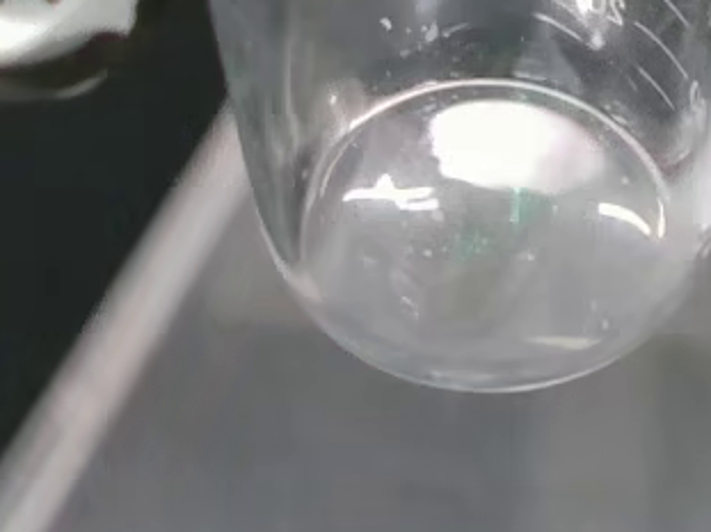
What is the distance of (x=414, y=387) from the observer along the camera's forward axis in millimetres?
232

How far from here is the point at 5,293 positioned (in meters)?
0.27

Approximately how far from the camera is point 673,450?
0.725 ft

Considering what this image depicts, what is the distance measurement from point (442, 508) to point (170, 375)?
52 millimetres

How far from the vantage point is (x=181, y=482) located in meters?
0.22

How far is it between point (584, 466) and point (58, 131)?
13.7 cm

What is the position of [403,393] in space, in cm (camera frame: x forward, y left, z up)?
(23.1, -0.8, -2.1)

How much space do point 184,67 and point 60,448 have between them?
107 mm

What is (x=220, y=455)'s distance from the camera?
227 millimetres

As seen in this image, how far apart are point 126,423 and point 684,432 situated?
91 mm

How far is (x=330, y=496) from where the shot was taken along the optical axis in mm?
221

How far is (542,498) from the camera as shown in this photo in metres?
0.22

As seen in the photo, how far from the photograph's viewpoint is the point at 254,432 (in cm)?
22.9

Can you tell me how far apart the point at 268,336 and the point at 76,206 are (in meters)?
0.06

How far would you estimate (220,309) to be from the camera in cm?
24.4

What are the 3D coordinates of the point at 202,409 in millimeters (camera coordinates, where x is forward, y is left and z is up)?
(232, 25, -24)

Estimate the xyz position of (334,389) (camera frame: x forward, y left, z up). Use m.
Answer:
(0.233, 0.003, -0.021)

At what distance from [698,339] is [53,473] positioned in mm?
108
